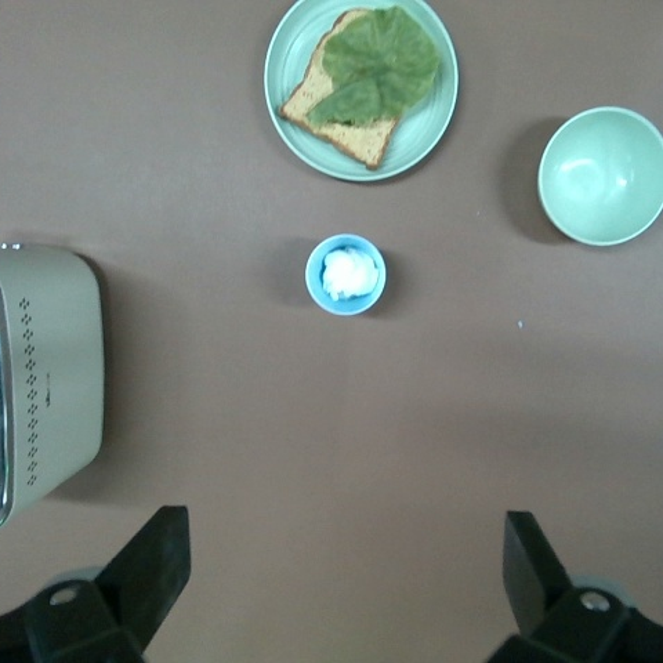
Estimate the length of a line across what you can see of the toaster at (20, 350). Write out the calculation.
Actual span ≈ 24.4 cm
Edge pixels: (20, 245), (20, 508)
Span in the image = 508 − 245 = 263 px
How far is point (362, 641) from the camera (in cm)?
66.0
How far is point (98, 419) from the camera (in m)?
0.589
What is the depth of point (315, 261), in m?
0.548
